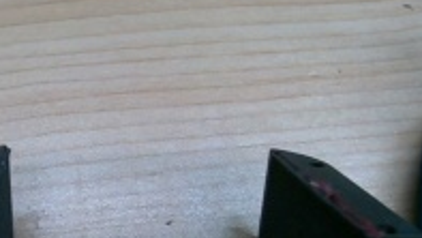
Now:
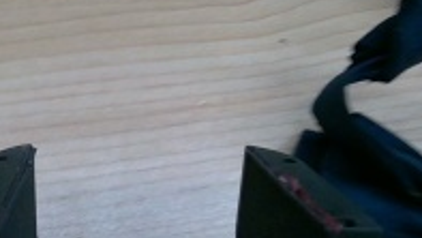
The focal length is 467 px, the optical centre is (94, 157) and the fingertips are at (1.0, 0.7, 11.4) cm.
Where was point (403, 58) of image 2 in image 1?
out of view
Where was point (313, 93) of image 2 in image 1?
out of view
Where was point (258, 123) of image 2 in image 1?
[379, 100]
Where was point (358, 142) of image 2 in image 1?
out of view
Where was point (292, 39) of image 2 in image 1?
[419, 5]
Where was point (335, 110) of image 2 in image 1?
out of view
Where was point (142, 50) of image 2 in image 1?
[241, 11]
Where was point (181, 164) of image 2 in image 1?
[288, 142]
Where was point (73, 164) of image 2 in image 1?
[163, 135]
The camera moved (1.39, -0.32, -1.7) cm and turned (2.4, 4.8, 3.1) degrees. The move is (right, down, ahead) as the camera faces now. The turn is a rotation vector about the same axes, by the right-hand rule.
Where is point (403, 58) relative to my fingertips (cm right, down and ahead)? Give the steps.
Same point in image 1: out of view, so can't triangulate
Depth by eye ~ 12.1 cm
Right of the camera = (x - centre x) * depth / focal length = (403 - 94) * 12.1 / 467 = 8.0 cm
Down from the camera = (y - centre y) * depth / focal length = (58 - 157) * 12.1 / 467 = -2.6 cm
From the fingertips = (right, down, depth) - fingertips = (8.0, -2.6, 12.1) - (1.0, 0.7, 11.4) = (7.0, -3.3, 0.7) cm
Between the fingers? no
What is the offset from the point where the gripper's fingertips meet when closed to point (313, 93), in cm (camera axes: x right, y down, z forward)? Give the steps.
Same point in image 1: out of view, so can't triangulate
Depth by eye ~ 16.1 cm
Right of the camera = (x - centre x) * depth / focal length = (313 - 94) * 16.1 / 467 = 7.6 cm
Down from the camera = (y - centre y) * depth / focal length = (93 - 157) * 16.1 / 467 = -2.2 cm
From the fingertips = (right, down, depth) - fingertips = (7.6, -2.2, 16.1) - (1.0, 0.7, 11.4) = (6.6, -2.9, 4.7) cm
Between the fingers? no
